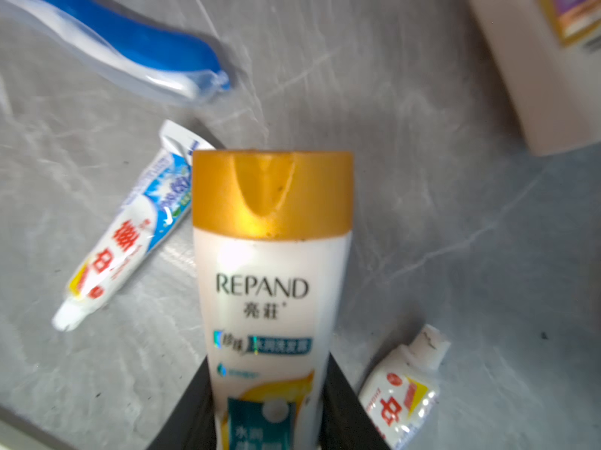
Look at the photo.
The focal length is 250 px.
Q: Quick sanity check: the spot at [372, 350] more than 7 centimetres out from the camera? Answer yes or no.
A: yes
Q: Quick sanity check: the spot at [218, 235] more than 3.3 centimetres out from the camera? Answer yes or no.
A: yes
Q: Quick sanity check: the gold-capped bottle seen at [271, 273] more than 4 centimetres out from the camera? Answer yes or no.
A: yes
Q: Quick sanity check: the spot at [21, 200] more than 20 centimetres out from the camera? Answer yes or no.
A: no
